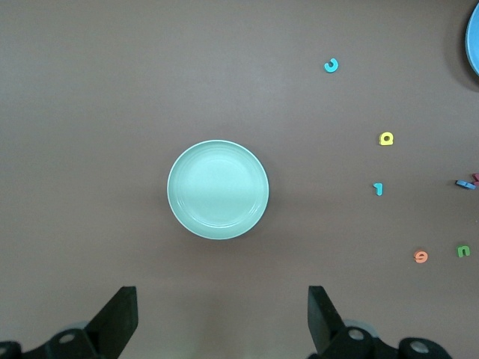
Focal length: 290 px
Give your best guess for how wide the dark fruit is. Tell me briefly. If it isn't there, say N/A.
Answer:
N/A
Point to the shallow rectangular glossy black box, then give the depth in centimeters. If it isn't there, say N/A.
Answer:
N/A
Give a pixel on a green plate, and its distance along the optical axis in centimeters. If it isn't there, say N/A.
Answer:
x=218, y=189, 58.4 centimetres
